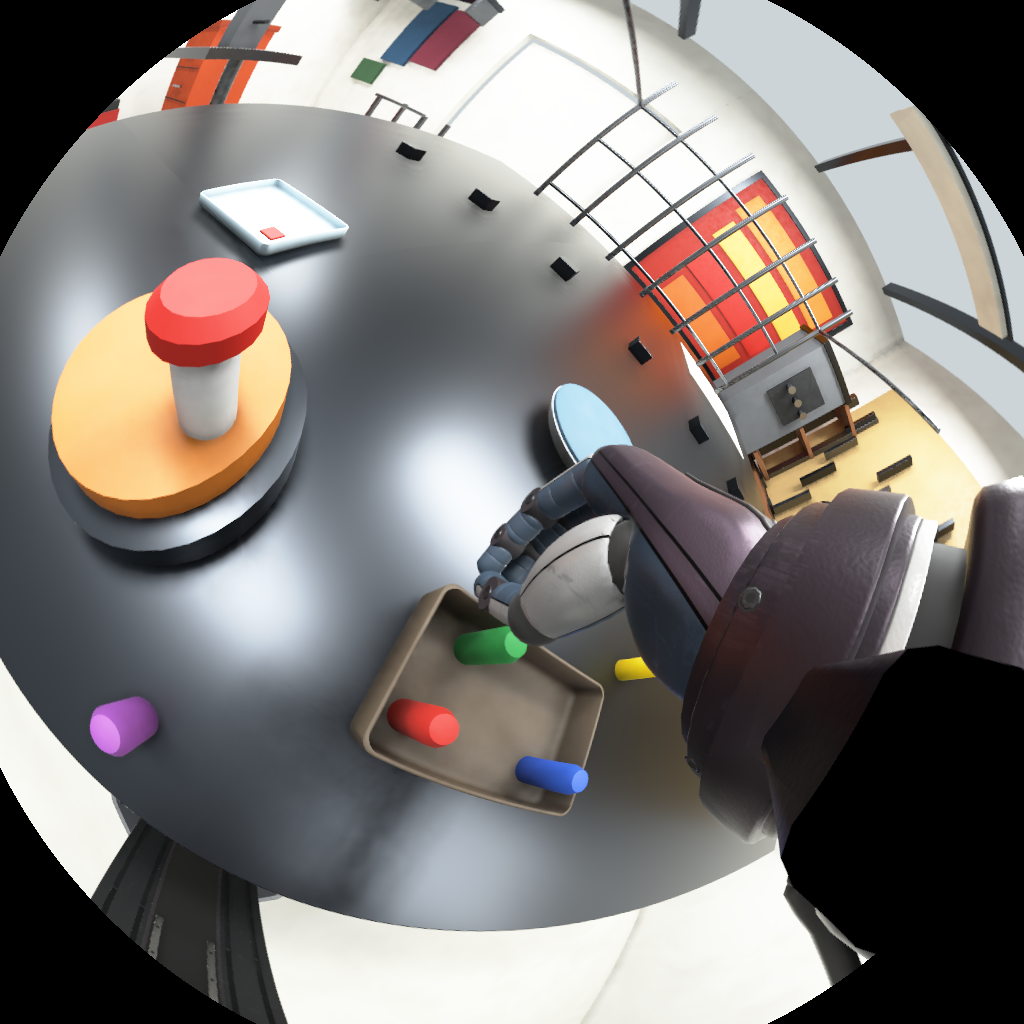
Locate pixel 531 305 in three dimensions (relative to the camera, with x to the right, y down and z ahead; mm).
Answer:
(34, -357, 523)

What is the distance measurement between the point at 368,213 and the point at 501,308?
0.873 feet

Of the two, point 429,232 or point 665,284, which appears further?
point 665,284

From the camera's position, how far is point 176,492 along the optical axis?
0.097 metres

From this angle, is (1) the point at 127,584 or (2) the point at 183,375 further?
(1) the point at 127,584

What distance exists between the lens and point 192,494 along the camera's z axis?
0.353 ft

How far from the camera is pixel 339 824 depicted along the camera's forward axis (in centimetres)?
12.0

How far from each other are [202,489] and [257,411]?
0.154 ft

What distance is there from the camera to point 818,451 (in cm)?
218.1

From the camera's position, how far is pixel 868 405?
6.111ft

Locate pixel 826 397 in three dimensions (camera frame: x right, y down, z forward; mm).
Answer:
(2549, -928, 1860)

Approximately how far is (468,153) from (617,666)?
2228mm

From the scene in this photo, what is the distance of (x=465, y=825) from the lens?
16.2 cm

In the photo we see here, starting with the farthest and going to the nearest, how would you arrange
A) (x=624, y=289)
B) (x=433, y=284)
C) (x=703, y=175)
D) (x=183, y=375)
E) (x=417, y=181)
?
(x=703, y=175), (x=624, y=289), (x=417, y=181), (x=433, y=284), (x=183, y=375)

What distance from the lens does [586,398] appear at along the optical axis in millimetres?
406

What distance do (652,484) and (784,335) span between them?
14.006 feet

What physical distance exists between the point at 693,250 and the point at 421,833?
4.091m

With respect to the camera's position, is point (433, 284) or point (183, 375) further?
point (433, 284)

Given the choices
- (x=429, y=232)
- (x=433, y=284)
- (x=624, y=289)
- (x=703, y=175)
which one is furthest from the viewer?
(x=703, y=175)

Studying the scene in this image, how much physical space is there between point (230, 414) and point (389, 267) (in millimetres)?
331

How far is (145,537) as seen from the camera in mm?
95

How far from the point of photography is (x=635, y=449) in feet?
0.344

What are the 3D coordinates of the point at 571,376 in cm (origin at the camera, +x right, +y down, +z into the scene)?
(9.1, -20.7, 49.5)
